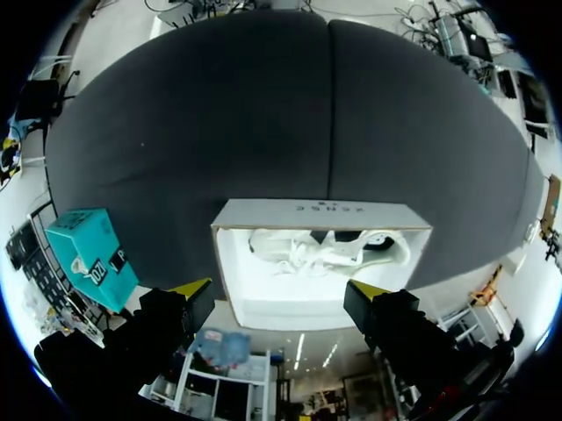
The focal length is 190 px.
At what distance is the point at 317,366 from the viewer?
2.53 meters

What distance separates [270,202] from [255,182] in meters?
0.04

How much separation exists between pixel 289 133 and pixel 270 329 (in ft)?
1.37

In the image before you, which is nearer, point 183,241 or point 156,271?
point 183,241

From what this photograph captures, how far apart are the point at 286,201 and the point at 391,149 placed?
0.23 meters

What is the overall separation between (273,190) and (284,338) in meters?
2.32

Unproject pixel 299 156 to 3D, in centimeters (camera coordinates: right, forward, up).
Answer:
(3.0, 30.8, 10.2)

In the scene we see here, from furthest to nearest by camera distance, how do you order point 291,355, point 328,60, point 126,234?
point 291,355 → point 126,234 → point 328,60

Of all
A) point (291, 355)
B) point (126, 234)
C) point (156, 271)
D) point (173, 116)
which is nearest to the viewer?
point (173, 116)

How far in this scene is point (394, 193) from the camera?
332 millimetres

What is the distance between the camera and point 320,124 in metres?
0.28

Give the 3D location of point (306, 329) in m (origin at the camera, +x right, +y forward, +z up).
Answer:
(0.061, 0.379, -0.272)

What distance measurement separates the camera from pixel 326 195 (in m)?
0.34

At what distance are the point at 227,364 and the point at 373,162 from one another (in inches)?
94.37

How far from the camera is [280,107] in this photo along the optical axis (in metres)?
0.27

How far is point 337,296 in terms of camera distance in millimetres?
453

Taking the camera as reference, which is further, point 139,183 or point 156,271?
point 156,271

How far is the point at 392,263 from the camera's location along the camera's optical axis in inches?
11.40

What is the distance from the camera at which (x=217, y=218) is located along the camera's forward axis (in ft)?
0.90

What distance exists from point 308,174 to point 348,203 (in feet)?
0.30

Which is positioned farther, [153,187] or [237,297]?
[237,297]

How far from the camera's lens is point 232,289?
345 millimetres

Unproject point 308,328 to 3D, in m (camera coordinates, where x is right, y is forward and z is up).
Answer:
(0.065, 0.383, -0.272)
